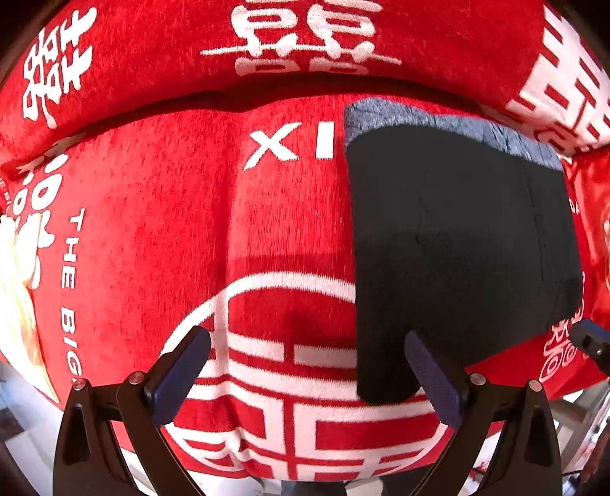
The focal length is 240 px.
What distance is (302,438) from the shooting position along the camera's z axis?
0.579ft

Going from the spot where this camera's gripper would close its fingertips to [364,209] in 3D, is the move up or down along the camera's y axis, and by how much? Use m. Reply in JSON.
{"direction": "up", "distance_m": 0.067}

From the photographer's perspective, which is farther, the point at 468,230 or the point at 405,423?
the point at 405,423

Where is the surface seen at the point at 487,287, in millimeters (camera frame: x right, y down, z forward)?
(114, 17, 116)

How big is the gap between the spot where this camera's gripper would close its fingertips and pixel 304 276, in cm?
6.7

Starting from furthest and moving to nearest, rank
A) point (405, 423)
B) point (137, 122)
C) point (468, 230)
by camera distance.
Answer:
point (137, 122)
point (405, 423)
point (468, 230)

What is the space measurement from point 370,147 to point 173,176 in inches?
7.90

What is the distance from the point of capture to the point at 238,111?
0.246 m

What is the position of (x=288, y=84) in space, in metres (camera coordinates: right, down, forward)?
(-0.022, -0.203, 0.217)

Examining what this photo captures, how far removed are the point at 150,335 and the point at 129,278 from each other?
0.061m

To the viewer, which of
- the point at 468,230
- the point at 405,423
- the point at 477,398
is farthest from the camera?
the point at 405,423

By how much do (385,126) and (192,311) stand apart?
223 mm

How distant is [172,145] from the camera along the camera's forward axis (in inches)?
8.59

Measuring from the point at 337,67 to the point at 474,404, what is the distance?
0.280 m

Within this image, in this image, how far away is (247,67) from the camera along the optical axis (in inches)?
6.83

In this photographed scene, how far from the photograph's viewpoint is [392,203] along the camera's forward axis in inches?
5.22

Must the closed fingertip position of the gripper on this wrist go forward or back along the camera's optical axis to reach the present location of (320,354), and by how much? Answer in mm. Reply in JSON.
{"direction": "forward", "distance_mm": 50}

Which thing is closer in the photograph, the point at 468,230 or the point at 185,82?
the point at 468,230

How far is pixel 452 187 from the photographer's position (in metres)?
0.125

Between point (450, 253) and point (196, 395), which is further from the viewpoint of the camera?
point (196, 395)

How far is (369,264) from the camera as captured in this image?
0.137m

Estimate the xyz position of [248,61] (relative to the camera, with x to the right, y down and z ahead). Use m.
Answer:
(-0.058, -0.195, 0.165)

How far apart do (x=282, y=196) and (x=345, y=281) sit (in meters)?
0.097

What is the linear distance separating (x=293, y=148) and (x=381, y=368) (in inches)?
8.22

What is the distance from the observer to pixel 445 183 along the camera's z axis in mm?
126

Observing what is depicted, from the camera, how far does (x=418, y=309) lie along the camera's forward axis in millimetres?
121

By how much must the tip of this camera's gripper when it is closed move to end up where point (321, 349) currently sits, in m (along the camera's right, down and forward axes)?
(0.012, 0.037, 0.051)
